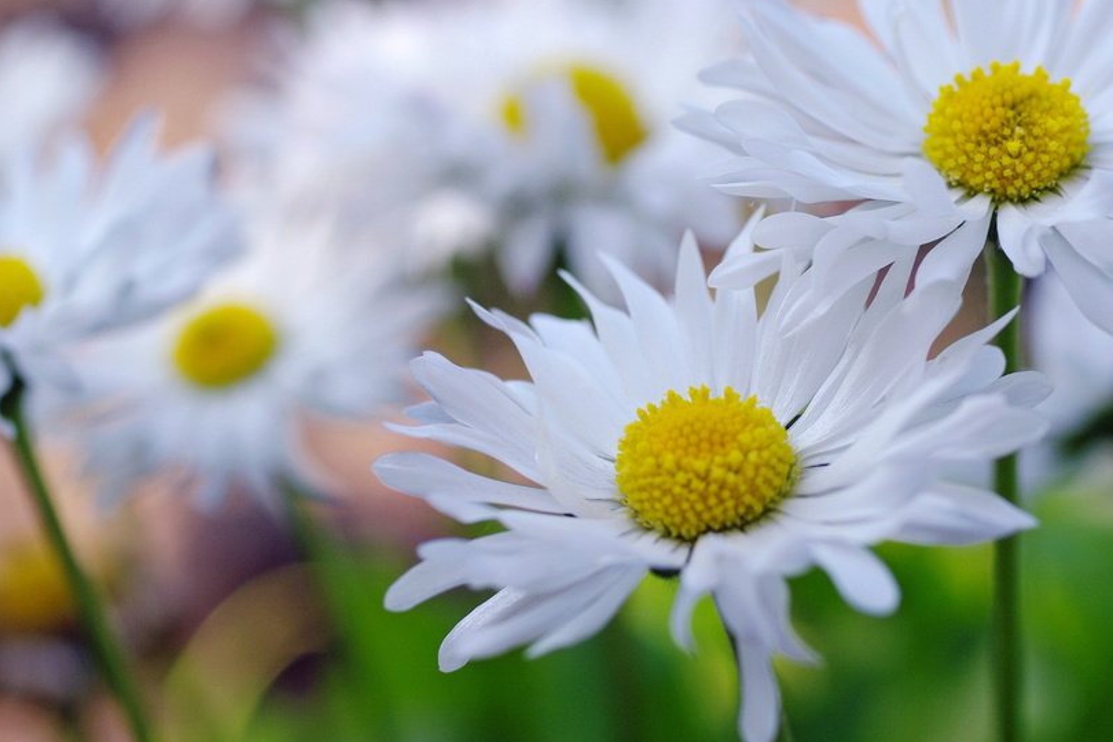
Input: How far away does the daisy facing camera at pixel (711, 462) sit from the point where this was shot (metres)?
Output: 0.233 metres
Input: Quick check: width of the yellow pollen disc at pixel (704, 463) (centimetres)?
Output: 1.7 centimetres
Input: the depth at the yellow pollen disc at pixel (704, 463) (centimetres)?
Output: 23.2 centimetres
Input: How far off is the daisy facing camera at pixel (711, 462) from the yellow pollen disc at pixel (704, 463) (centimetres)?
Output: 0.1 centimetres
